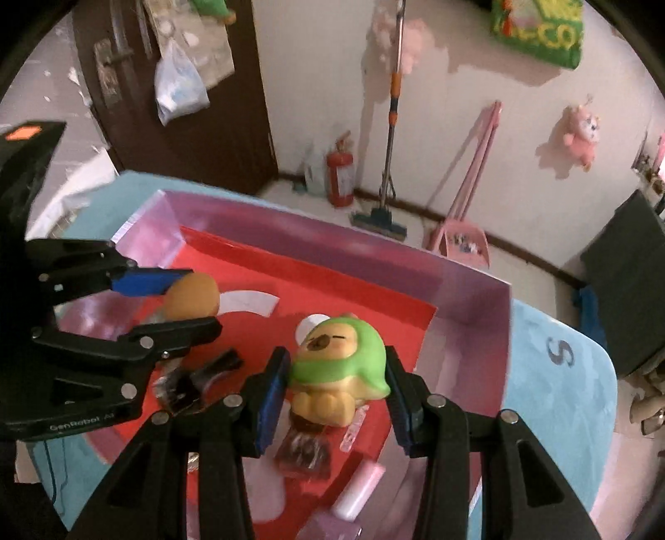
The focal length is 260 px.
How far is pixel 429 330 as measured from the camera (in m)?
0.188

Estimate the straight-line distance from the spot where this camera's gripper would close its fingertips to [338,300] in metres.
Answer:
0.074

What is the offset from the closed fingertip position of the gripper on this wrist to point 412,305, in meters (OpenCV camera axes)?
(0.054, -0.025, 0.041)

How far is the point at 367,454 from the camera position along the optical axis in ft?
0.461

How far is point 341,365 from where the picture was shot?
8.9cm

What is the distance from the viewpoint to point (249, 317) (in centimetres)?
19.9

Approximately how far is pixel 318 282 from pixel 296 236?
4.0cm

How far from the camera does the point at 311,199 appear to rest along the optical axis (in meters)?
1.330

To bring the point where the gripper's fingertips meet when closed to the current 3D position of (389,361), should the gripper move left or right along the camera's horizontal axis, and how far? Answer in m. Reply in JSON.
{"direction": "right", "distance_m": 0.021}

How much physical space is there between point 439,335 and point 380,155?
1.102 meters

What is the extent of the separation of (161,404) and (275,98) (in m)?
1.340

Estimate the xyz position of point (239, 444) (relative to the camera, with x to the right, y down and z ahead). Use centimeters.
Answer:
(-2.6, 4.4, 5.9)

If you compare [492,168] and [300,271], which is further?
[492,168]

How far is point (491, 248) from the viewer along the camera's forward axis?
1.121 metres

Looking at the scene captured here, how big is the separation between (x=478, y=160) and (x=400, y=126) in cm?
35.3

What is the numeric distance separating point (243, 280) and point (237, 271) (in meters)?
0.013

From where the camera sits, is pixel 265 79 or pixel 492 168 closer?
pixel 492 168

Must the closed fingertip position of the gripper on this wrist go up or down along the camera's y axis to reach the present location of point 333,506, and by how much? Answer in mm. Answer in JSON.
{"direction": "down", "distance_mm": 95}

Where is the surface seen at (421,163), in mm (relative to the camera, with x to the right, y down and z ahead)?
(396, -558, 992)

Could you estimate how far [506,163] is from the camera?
777 mm

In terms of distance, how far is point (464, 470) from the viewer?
1.72 inches

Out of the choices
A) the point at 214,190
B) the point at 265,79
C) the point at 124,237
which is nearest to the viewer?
the point at 124,237

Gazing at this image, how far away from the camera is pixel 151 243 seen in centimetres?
21.0

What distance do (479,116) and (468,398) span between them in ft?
3.358

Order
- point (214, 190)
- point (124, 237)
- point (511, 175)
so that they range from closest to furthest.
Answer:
1. point (124, 237)
2. point (214, 190)
3. point (511, 175)

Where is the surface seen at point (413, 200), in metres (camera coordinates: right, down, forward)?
(0.404, -0.442, 1.185)

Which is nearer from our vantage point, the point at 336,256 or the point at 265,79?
the point at 336,256
